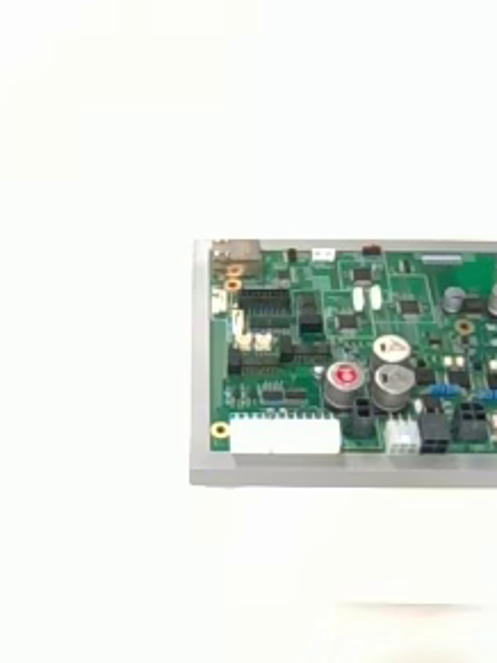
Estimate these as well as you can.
[INFO] 3D dist point (x=324, y=545) to point (x=51, y=584): 17.4 cm
[INFO] point (x=340, y=424) distance from viewpoint: 44.9 cm
[INFO] measured depth of point (x=384, y=247): 54.6 cm
[INFO] less depth (point (x=251, y=85) vs point (x=51, y=584)): point (x=51, y=584)
